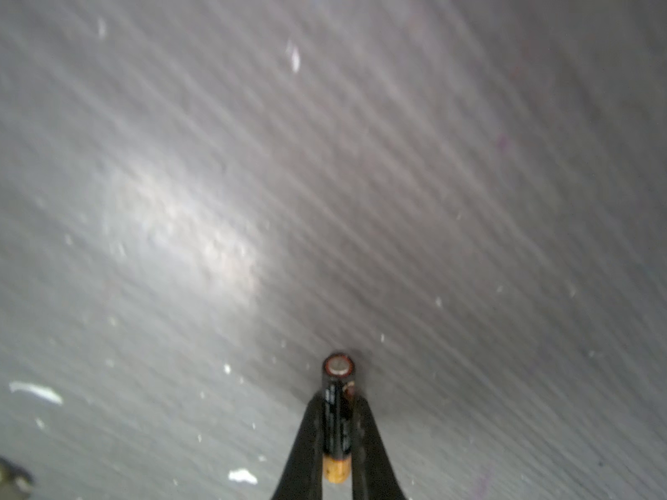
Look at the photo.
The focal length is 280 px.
1. Say the depth of point (260, 172).
7.0 centimeters
2. Say the depth of point (475, 467).
10.5 centimeters
3. Say the depth of point (88, 337).
8.6 centimeters
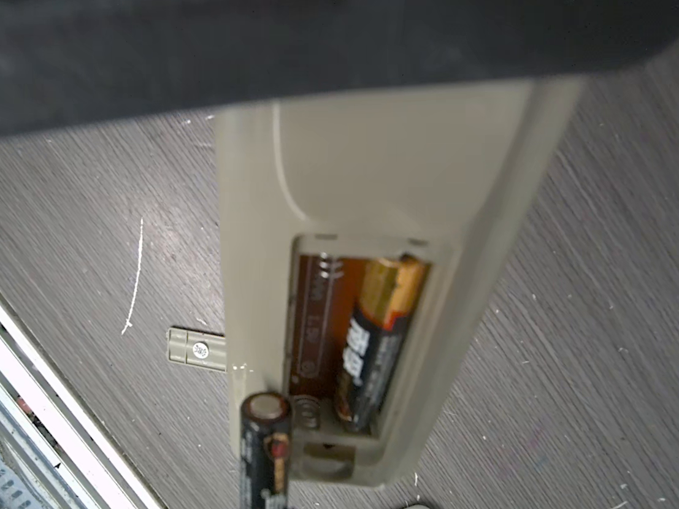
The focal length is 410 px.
4. Say the depth of point (381, 347).
7.7 centimeters
5. Say the depth of point (30, 278).
25.8 centimeters
6. Say the depth of point (616, 473).
26.9 centimeters
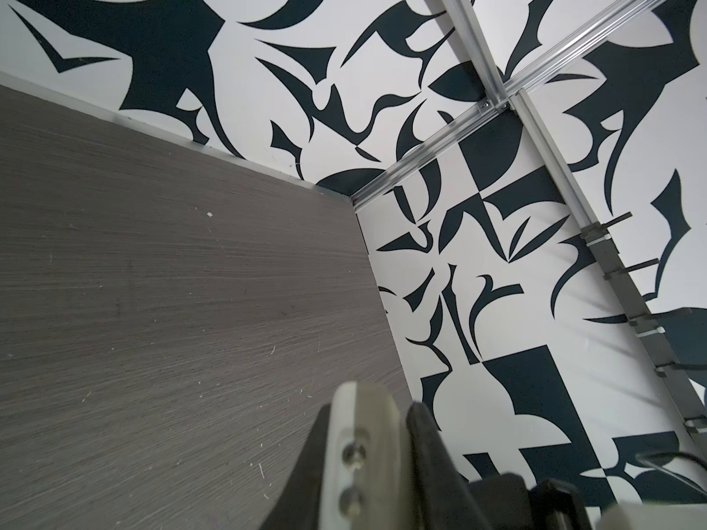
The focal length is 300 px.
7. Say the depth of point (221, 306).
41.6 centimeters
8. Say the depth of point (40, 453).
26.0 centimeters
9. Say the depth of point (214, 247).
44.1 centimeters
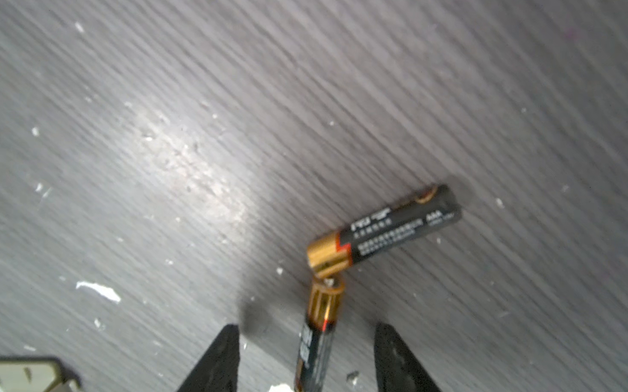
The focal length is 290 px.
10. Say the depth of point (509, 382).
10.6 centimeters
11. Say the depth of point (515, 247).
8.8 centimeters
12. Say the depth of point (385, 359).
8.6 centimeters
